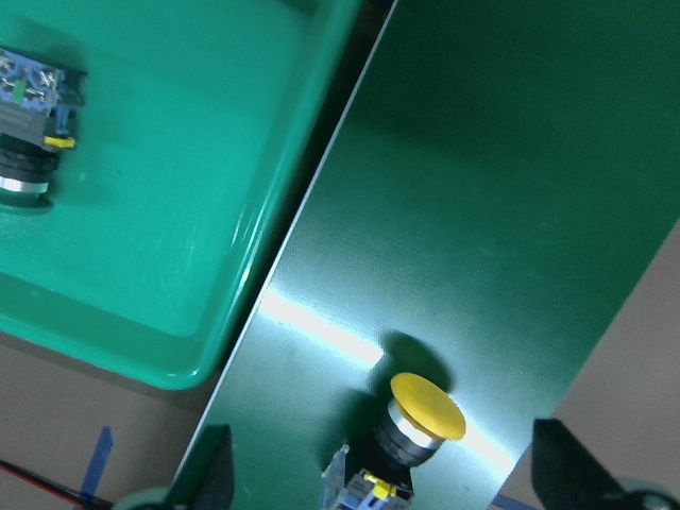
<question>whats the distance gripper tips -> the yellow button near (x=428, y=406)
Report lengths in centimetres. Round it. Just the number.</question>
<answer>6</answer>
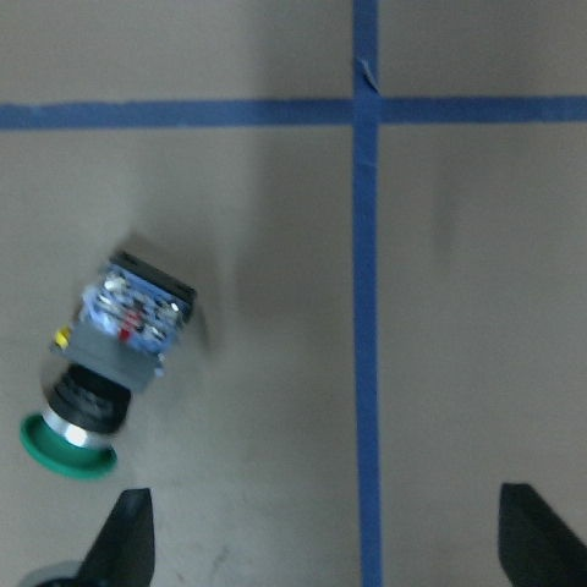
<question>whats the distance gripper tips -> the green cap
Report lengths in centimetres. Round it. Just the number.</question>
<answer>11</answer>
